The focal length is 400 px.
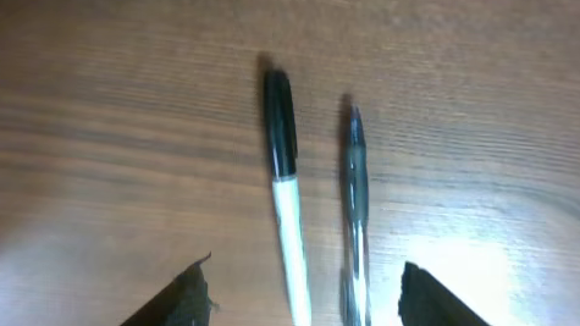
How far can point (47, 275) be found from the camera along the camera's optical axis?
0.221 metres

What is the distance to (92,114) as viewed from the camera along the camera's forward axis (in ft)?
0.644

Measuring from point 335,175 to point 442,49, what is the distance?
3.17 inches

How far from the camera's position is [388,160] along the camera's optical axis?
0.199 metres

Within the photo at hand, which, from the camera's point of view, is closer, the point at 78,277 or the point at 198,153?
the point at 198,153

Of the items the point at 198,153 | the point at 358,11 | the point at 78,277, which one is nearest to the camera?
the point at 358,11

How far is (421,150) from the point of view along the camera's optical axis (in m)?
0.197

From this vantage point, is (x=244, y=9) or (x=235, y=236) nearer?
(x=244, y=9)

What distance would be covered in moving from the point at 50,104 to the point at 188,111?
2.64 inches

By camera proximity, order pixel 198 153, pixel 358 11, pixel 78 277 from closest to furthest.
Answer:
1. pixel 358 11
2. pixel 198 153
3. pixel 78 277

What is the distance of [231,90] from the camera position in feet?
0.628

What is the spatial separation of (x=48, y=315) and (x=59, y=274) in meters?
0.027

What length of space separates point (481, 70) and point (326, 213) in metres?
0.105

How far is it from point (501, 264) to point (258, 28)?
17.9 centimetres

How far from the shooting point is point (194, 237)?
8.39 inches

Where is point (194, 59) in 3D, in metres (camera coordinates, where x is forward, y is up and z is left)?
(0.188, 0.049, 0.045)

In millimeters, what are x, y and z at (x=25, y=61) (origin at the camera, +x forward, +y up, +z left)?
(190, 48, 126)

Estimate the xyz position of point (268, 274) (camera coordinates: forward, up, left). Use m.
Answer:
(0.218, -0.060, 0.012)

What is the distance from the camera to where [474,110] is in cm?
19.1

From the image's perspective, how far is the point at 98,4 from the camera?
182 millimetres

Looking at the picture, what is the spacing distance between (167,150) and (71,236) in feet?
0.234

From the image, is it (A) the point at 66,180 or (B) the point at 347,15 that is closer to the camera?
(B) the point at 347,15

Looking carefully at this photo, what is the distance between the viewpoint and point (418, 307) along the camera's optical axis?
8.2 cm
